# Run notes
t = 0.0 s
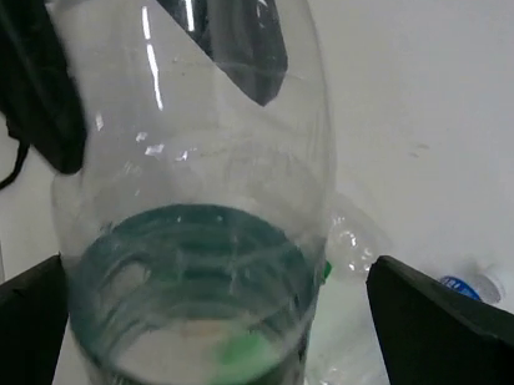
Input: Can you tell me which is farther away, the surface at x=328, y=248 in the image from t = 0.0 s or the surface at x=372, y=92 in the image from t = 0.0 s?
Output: Seen from the camera, of the surface at x=328, y=248 in the image from t = 0.0 s and the surface at x=372, y=92 in the image from t = 0.0 s the further one is the surface at x=372, y=92 in the image from t = 0.0 s.
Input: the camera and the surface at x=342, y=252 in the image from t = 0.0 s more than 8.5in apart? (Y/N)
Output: Y
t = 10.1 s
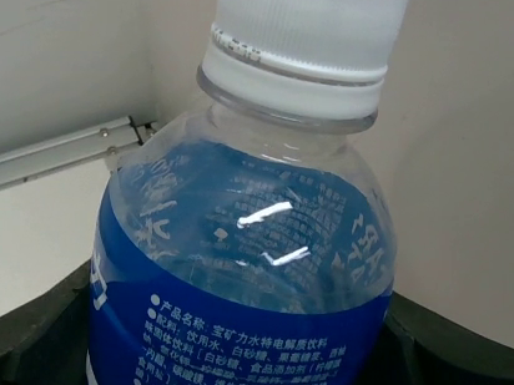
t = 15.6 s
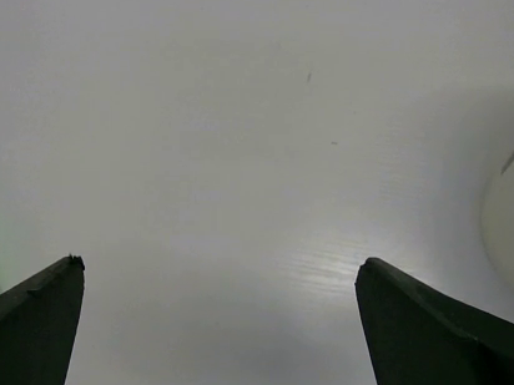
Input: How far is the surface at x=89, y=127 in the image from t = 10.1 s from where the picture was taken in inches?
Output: Relative to the camera, the surface at x=89, y=127 in the image from t = 10.1 s sits at a depth of 23.0in.
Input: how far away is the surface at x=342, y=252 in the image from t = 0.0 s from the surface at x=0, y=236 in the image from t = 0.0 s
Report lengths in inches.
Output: From the surface at x=0, y=236 in the image from t = 0.0 s to the surface at x=342, y=252 in the image from t = 0.0 s it is 14.3in.
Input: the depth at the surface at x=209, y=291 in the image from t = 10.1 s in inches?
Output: The depth of the surface at x=209, y=291 in the image from t = 10.1 s is 2.9in.
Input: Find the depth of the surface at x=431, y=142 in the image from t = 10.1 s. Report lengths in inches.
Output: The z-distance from the camera to the surface at x=431, y=142 in the image from t = 10.1 s is 9.1in.
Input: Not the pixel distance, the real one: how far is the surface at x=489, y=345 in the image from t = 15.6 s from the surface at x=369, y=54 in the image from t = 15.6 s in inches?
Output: Straight-line distance, the surface at x=489, y=345 in the image from t = 15.6 s to the surface at x=369, y=54 in the image from t = 15.6 s: 16.5in.
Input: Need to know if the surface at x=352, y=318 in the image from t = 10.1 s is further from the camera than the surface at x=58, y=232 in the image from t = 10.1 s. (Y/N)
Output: N
